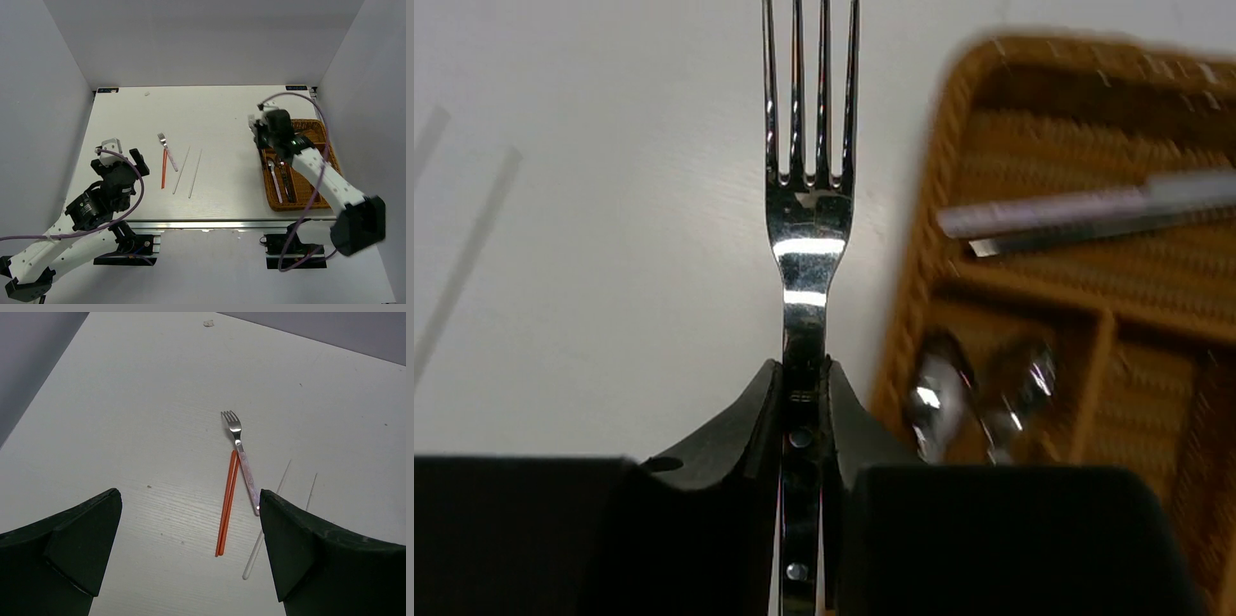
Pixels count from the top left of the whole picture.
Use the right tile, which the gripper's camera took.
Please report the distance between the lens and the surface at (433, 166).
320mm

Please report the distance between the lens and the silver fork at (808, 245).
130mm

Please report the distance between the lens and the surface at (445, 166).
319mm

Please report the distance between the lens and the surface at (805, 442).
122mm

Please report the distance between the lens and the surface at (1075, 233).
297mm

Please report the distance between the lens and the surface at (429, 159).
320mm

